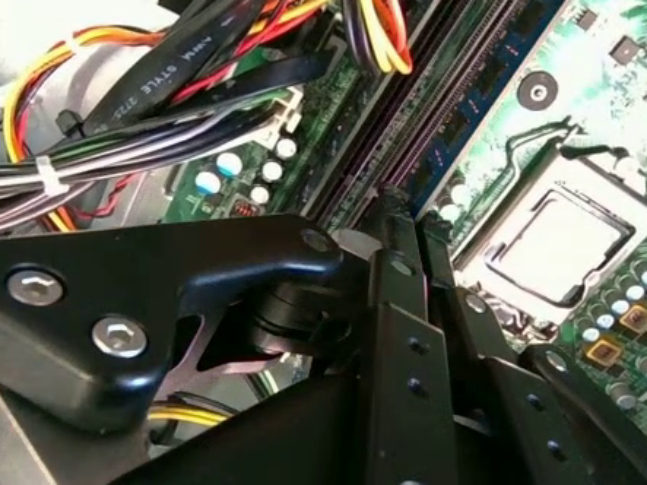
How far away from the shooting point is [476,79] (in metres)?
0.165

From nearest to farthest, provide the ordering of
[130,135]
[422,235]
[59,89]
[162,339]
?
[162,339]
[130,135]
[422,235]
[59,89]

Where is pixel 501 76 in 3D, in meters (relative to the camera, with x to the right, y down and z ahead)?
(0.049, -0.045, 0.159)

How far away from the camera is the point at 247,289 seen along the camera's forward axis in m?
0.103

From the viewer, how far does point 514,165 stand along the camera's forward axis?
18.0 centimetres

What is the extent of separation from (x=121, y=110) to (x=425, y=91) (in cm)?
8.6

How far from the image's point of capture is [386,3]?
0.104m

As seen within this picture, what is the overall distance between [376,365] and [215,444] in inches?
1.05

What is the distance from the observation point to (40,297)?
0.239 feet

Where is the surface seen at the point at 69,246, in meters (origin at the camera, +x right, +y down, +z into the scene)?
(-0.035, 0.001, 0.083)

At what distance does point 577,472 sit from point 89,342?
0.067 m

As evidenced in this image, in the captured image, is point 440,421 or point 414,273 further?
point 414,273

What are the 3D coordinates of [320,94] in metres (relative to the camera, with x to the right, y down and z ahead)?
(-0.001, -0.042, 0.168)

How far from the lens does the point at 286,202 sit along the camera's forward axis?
184 mm

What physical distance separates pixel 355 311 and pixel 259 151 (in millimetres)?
86

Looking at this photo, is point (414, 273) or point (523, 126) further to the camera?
point (523, 126)

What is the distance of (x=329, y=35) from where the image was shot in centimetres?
15.1

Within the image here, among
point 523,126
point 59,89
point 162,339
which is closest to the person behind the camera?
point 162,339

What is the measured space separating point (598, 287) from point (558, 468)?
0.446ft

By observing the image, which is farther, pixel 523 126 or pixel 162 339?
pixel 523 126

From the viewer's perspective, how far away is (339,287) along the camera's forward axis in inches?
4.48

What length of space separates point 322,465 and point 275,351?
43 mm

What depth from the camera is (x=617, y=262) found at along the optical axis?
19.0 cm
